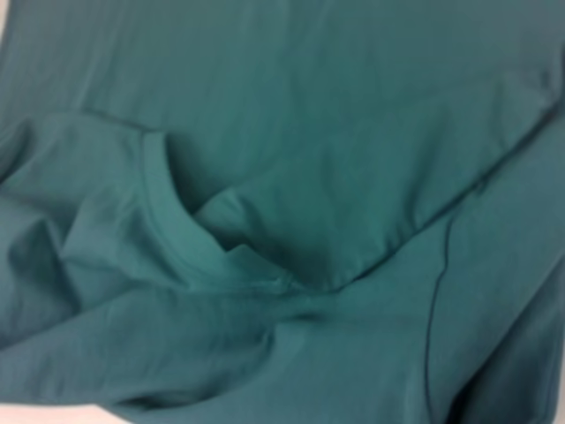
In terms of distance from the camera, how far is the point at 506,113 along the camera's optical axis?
276 millimetres

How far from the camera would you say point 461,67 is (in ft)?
0.96

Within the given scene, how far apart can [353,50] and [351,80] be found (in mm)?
20

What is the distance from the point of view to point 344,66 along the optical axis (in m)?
0.33

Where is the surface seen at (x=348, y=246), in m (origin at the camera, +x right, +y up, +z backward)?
(0.033, -0.018, -0.290)

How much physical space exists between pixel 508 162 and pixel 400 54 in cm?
9.0

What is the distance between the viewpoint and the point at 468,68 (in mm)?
291

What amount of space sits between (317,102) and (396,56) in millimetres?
54

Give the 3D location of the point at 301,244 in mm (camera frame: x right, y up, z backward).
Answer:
(8, -17, -301)

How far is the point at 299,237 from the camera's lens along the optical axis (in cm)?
30.3

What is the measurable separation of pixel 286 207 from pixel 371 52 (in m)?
0.11

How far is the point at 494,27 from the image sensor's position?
289 millimetres

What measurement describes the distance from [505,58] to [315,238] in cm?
13.8

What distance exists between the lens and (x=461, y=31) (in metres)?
0.30

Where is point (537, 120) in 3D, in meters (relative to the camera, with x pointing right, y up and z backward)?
(0.124, 0.046, -0.267)

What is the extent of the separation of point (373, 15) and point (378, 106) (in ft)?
0.20

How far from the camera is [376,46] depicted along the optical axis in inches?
12.67

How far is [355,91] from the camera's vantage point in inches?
12.64
